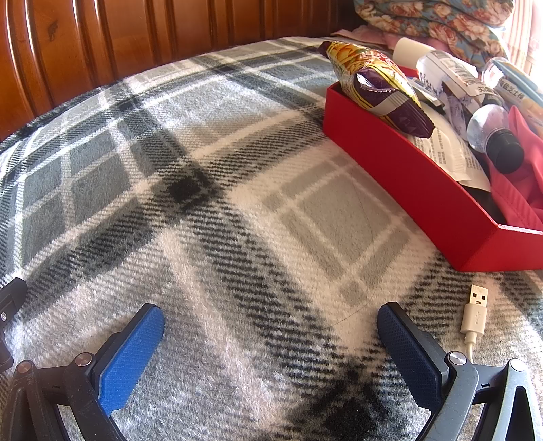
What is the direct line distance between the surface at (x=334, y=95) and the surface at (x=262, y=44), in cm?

33.1 cm

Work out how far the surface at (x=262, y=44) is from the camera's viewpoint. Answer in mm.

374 mm

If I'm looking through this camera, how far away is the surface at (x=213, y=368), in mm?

91 mm

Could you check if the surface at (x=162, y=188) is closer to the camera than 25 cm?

yes

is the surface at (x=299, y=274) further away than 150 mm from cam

no

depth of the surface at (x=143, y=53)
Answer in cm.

30.6 cm

